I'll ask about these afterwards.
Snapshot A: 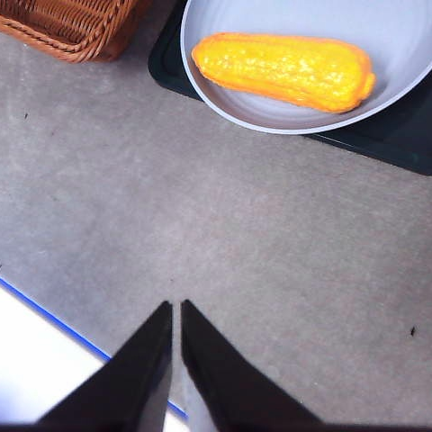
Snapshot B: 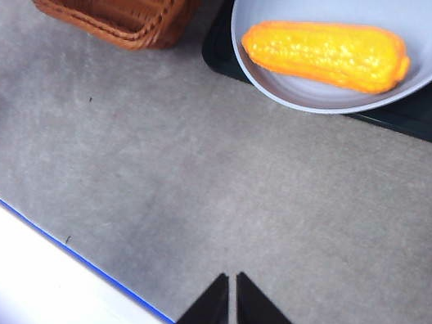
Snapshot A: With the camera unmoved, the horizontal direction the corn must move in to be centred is left.
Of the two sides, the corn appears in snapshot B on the right.
